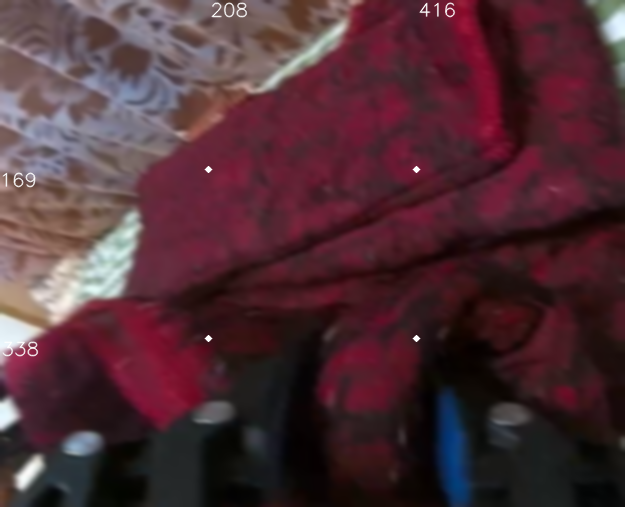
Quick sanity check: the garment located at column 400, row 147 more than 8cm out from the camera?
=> yes
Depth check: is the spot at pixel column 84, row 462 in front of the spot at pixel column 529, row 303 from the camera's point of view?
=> yes
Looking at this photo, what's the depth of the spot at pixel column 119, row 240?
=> The range from the camera to the spot at pixel column 119, row 240 is 67.0cm.
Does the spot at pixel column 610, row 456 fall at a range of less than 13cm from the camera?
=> yes
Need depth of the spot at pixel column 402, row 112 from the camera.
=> The spot at pixel column 402, row 112 appears at a camera distance of 19.3cm.
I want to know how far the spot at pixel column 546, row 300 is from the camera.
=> In camera coordinates, the spot at pixel column 546, row 300 has a depth of 10.4cm.
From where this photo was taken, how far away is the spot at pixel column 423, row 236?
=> Seen from the camera, the spot at pixel column 423, row 236 lies at a depth of 17.8cm.
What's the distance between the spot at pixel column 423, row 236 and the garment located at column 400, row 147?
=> Measured point to point, the spot at pixel column 423, row 236 and the garment located at column 400, row 147 are 4.3cm apart.
